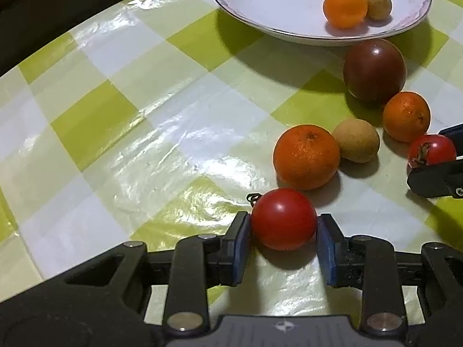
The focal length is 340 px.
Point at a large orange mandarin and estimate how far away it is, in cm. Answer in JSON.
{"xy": [307, 157], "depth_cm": 16.1}
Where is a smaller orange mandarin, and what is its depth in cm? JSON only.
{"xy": [407, 118], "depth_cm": 18.0}
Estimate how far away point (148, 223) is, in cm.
16.3
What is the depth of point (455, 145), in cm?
17.4
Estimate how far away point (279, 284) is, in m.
0.149
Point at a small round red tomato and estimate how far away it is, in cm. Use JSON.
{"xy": [284, 220], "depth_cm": 14.0}
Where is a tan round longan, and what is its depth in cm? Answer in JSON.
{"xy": [358, 140], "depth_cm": 17.6}
